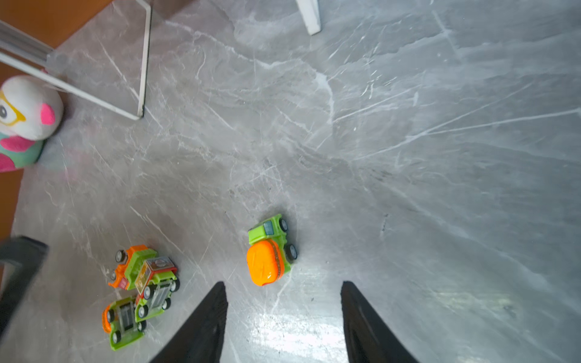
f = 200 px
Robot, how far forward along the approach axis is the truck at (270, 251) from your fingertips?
Around 2.1 in.
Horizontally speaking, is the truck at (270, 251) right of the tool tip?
Nope.
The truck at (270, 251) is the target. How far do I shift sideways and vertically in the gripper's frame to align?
0.5 in left, 1.2 in down.
